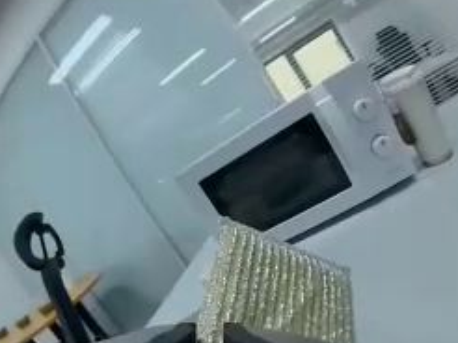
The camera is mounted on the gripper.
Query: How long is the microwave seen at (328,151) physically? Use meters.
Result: 0.388 m
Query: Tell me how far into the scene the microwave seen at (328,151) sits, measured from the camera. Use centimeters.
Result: 47.5 cm
